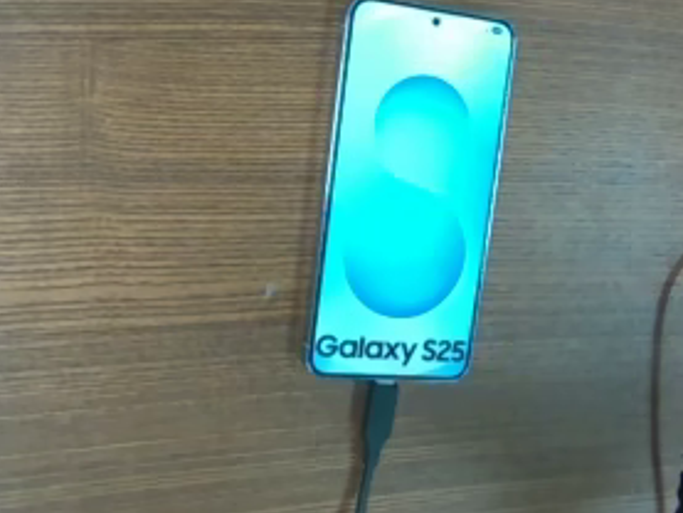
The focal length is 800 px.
estimated width of the phone (mm): 70
the phone camera distance (mm): 307
the phone maximum length (mm): 145
